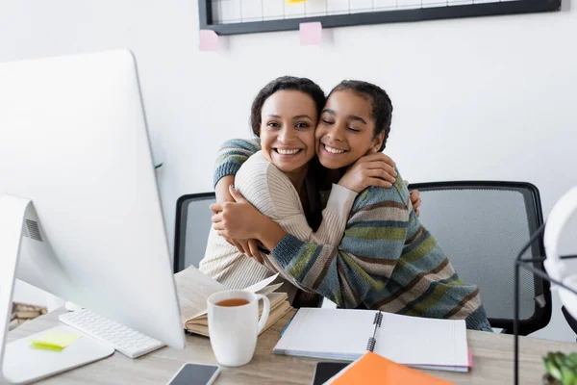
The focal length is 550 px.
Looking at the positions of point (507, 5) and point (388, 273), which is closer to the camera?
point (388, 273)

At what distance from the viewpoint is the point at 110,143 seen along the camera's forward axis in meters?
0.65

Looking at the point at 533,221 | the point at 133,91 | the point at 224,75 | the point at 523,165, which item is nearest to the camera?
the point at 133,91

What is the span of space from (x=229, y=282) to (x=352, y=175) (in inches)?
14.6

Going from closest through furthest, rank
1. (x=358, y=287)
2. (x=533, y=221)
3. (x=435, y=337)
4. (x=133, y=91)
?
(x=133, y=91)
(x=435, y=337)
(x=358, y=287)
(x=533, y=221)

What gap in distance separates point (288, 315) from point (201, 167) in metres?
1.30

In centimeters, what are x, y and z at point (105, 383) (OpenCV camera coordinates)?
(-27, 28, 80)

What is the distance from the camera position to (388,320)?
970mm

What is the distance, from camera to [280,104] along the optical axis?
4.03 ft

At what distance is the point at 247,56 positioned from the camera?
205cm

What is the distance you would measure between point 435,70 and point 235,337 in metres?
1.30

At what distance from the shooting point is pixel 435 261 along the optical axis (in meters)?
1.23

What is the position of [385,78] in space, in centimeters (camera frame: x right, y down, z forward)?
(33, -39, 188)

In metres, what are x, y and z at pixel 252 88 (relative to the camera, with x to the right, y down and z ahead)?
(-0.14, -0.40, 2.07)

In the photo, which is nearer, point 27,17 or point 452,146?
point 452,146

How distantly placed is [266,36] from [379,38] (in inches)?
16.4

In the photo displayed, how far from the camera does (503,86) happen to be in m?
1.74

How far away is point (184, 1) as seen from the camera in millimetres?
2100

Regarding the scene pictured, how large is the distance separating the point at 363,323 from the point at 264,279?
282mm

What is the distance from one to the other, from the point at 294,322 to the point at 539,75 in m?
1.20

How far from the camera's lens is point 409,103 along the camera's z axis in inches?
73.5

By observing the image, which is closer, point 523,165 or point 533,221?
point 533,221

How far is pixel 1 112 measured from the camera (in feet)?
2.44
